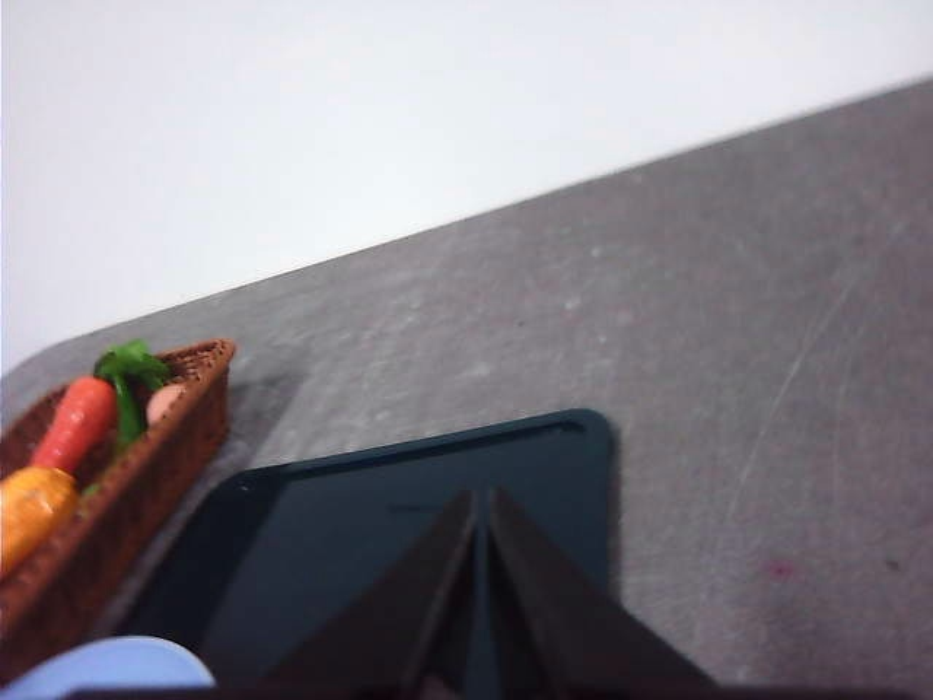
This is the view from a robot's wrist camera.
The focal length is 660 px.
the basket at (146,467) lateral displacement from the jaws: 0.202 m to the left
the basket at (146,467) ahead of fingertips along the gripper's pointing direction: 0.244 m
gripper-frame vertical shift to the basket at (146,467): 0.141 m down
